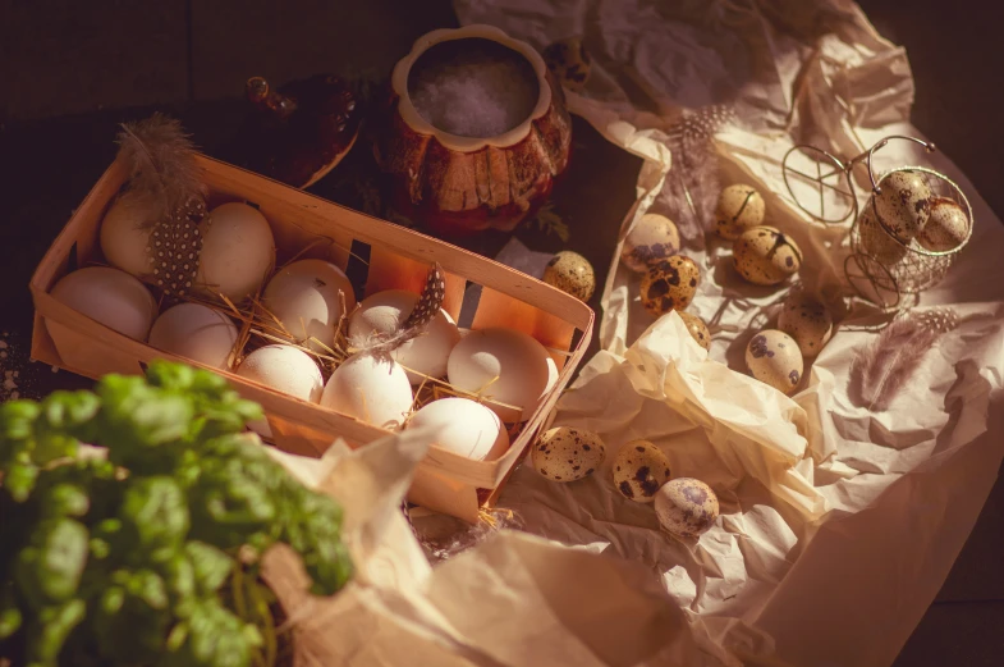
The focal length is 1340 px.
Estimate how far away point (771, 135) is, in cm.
81.0
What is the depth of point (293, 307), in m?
0.670
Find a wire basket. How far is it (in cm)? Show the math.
Location: (869, 229)
Edge pixels: (793, 147), (939, 281)
Apparent size = √((939 - 793)² + (281 - 147)²) = 198 px
Actual size ≈ 11.1 cm
Distance from the camera = focal length · actual size / apparent size = 1340 · 11.1 / 198 = 75.1 cm
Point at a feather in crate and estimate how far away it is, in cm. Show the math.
Location: (165, 197)
Edge pixels: (151, 117), (183, 293)
Apparent size = √((183 - 151)² + (293 - 117)²) = 179 px
Actual size ≈ 8.7 cm
Distance from the camera = focal length · actual size / apparent size = 1340 · 8.7 / 179 = 65.1 cm
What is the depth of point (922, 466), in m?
0.688
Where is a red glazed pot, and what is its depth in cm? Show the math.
Location: (468, 161)
Edge pixels: (386, 172), (571, 126)
Apparent size = √((571 - 386)² + (172 - 126)²) = 191 px
Actual size ≈ 10.3 cm
Distance from the camera = focal length · actual size / apparent size = 1340 · 10.3 / 191 = 72.3 cm
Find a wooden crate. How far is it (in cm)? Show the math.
Location: (384, 272)
Edge pixels: (42, 260), (572, 371)
Apparent size = √((572 - 42)² + (371 - 260)²) = 541 px
Actual size ≈ 26.7 cm
Distance from the camera = focal length · actual size / apparent size = 1340 · 26.7 / 541 = 66.1 cm
